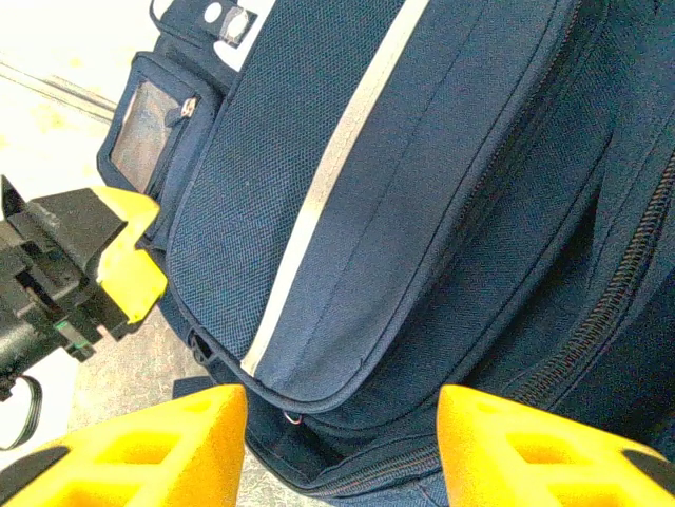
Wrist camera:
[request] If the gripper's fingertips can travel only 43 millimeters, is the zip at pixel (594, 332) out of reach?
Options: Yes | No
[reply] Yes
[request] Does steering the gripper right carry it toward the bag at pixel (420, 200)?
Options: No | Yes
[reply] Yes
[request] To bring the bag at pixel (420, 200) over to the zip at pixel (594, 332), does the robot need to move it down or up in the image?
Options: up | down
[reply] down
